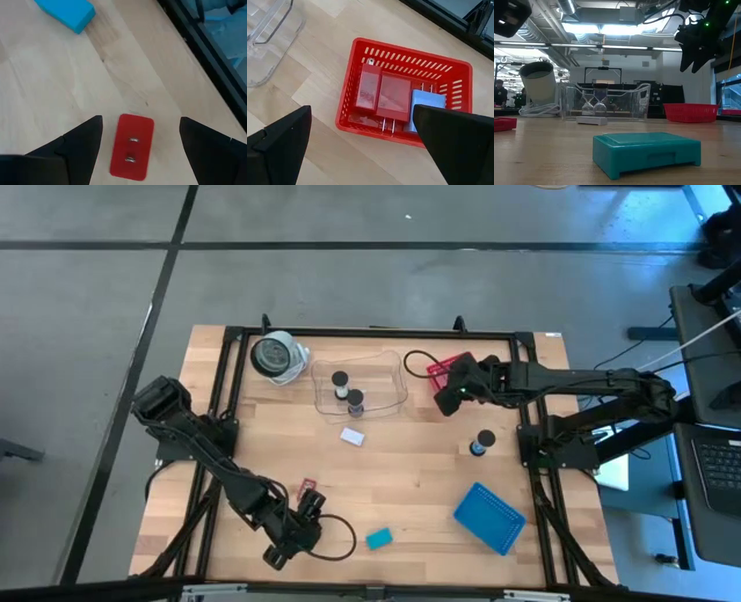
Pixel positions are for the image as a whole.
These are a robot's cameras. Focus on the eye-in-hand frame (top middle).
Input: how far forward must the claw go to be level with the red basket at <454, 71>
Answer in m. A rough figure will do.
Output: Close to 0.14 m.
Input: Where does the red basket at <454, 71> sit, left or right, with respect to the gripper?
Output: I'd say right.
